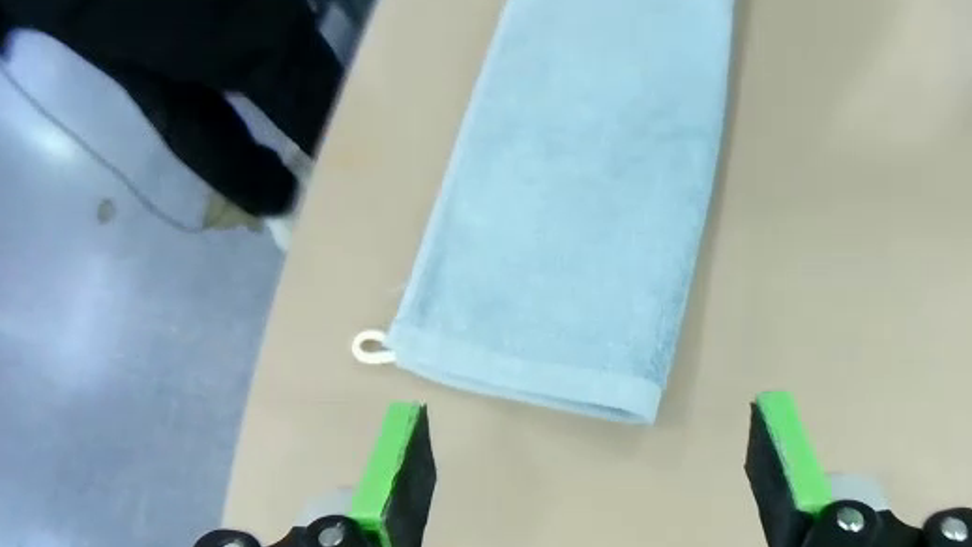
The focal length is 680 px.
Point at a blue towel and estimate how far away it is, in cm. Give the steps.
Position in the image: (583, 171)
Opposite edges: (462, 125), (713, 187)
Span in pixels = √((713 − 462)² + (187 − 125)²) = 259 px
Actual span ≈ 17.4 cm
Depth = focal length × actual span ÷ span in pixels = 680 × 17.4 ÷ 259 = 45.7 cm
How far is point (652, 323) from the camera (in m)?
0.39
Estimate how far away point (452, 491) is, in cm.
36.8
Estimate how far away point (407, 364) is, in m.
0.40
